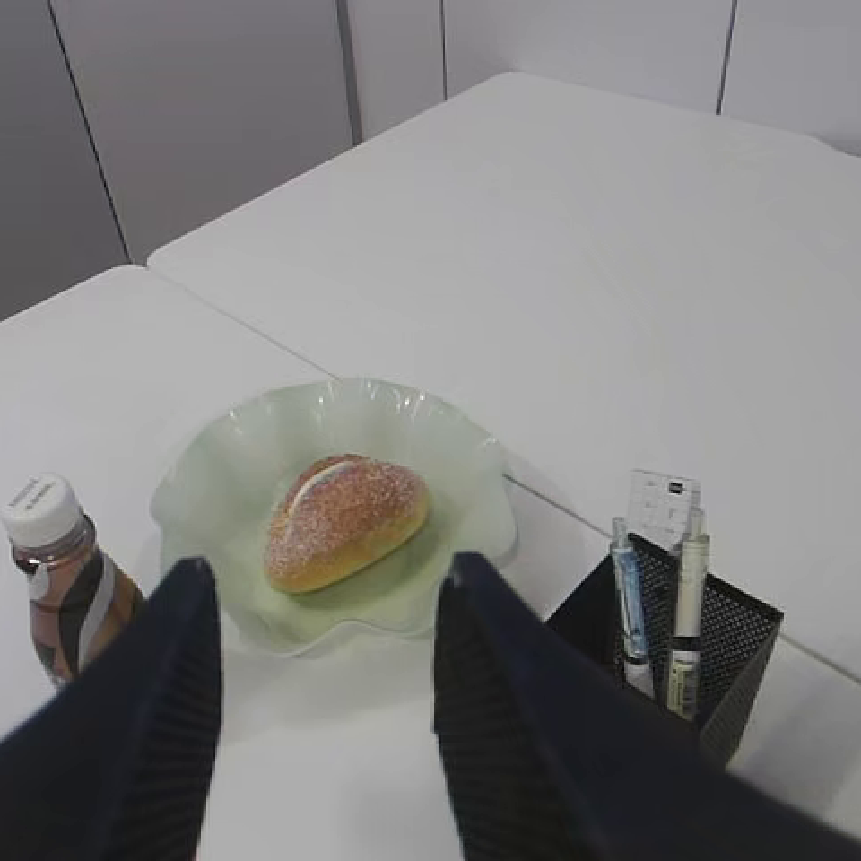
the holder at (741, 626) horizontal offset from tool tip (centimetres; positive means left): -18.6
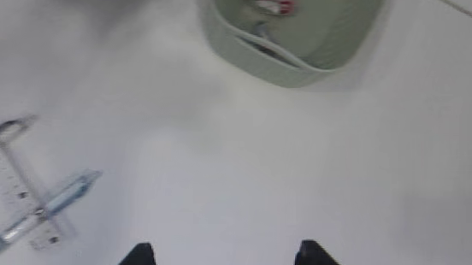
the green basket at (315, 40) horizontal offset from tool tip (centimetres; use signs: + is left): -11.2
